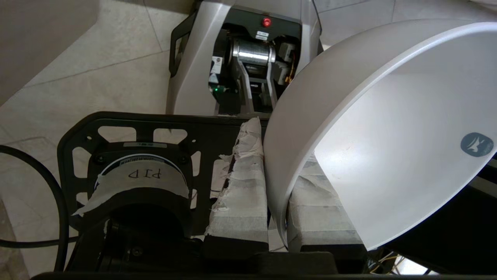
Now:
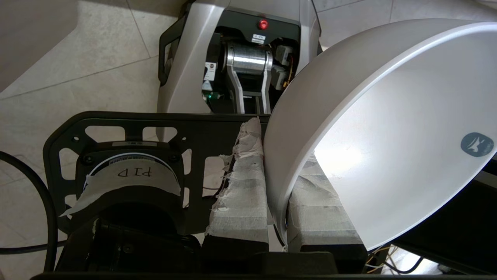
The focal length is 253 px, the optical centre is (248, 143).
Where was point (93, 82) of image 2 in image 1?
[109, 73]
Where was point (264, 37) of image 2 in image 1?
[267, 34]
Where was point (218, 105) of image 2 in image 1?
[223, 98]
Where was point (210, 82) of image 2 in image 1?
[216, 75]
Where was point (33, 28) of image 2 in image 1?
[63, 22]
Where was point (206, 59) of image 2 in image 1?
[213, 53]
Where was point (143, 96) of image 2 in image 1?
[154, 87]
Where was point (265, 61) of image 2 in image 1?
[268, 57]
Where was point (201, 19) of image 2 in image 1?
[209, 17]
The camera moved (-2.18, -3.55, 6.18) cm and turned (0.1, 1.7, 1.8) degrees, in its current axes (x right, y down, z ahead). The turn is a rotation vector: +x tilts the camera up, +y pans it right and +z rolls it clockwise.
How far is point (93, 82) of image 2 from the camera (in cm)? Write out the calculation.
In image 1: (109, 73)
Lens distortion: small
With the camera's turn undone = (109, 73) rotated by (-0.1, -1.7, -1.8) degrees = (97, 77)
Parallax in y = 77 - 82 = -5 px, too small to triangulate
Depth by eye: about 93.5 cm
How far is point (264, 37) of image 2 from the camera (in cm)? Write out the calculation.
In image 1: (267, 34)
Lens distortion: small
With the camera's turn undone = (267, 34) rotated by (-0.1, -1.7, -1.8) degrees = (256, 34)
Parallax in x = 256 - 264 = -8 px, too small to triangulate
Depth by eye: about 79.1 cm
